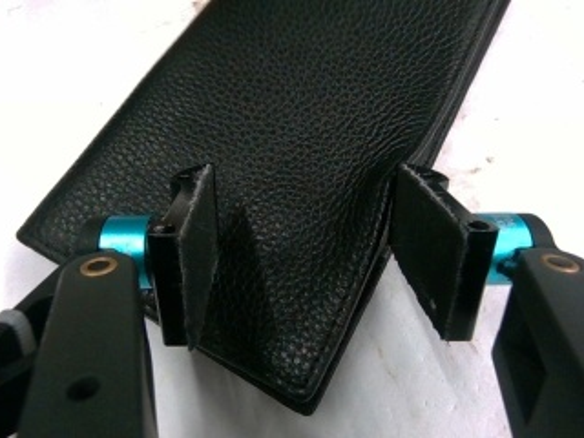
- the point at x=466, y=360/the point at x=165, y=312 closer to camera: point at x=165, y=312
- depth to the point at x=280, y=309 (centimetres): 10.3
- the point at x=331, y=375 distance from viewpoint (centimetres): 10.1
- the point at x=387, y=329 distance to camera (centimetres): 10.9
- the point at x=232, y=103 observed depth (centimetres): 12.4
